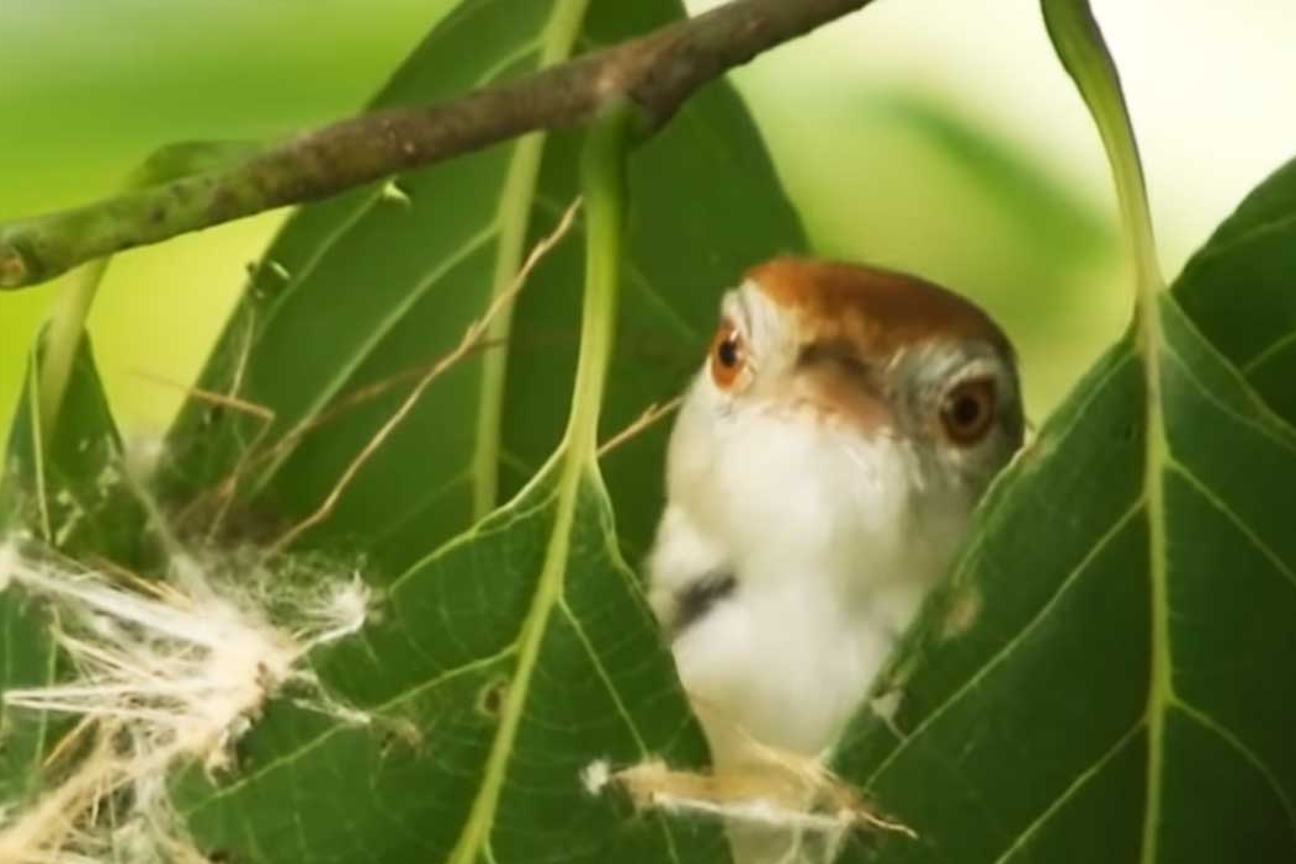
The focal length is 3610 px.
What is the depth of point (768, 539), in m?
0.218
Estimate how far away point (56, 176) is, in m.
0.277
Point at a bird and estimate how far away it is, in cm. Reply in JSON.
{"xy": [821, 493], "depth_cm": 21.7}
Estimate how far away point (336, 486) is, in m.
0.226
